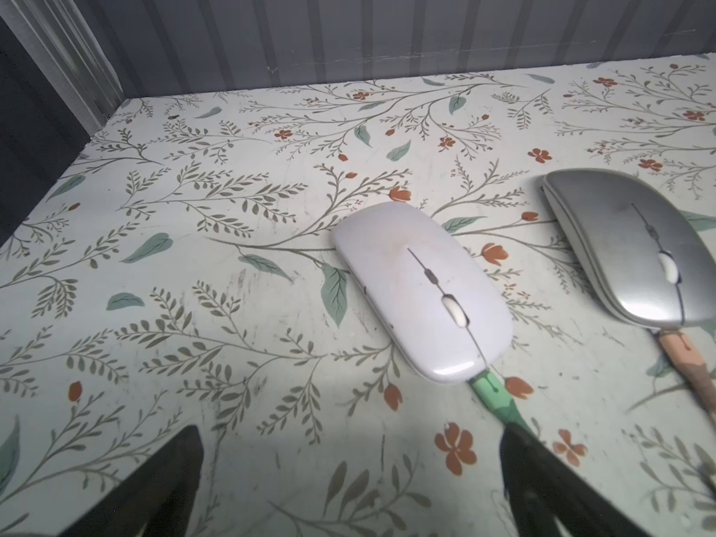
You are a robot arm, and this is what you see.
* **closer to camera (pixel column 647, row 210 vs pixel column 45, row 426):** Pixel column 45, row 426.
* **closest between pixel column 45, row 423 and pixel column 384, row 71:** Pixel column 45, row 423.
* **distance from camera to pixel column 636, row 460:** 12 centimetres.
* **pixel column 238, row 503 distance to camera:** 12 centimetres.
* **pixel column 338, row 282 z distance from camera:** 17 centimetres.
* **distance pixel column 384, row 71 to pixel column 45, row 426:** 41 centimetres.
* **dist pixel column 338, row 282 to pixel column 636, row 460:** 15 centimetres.
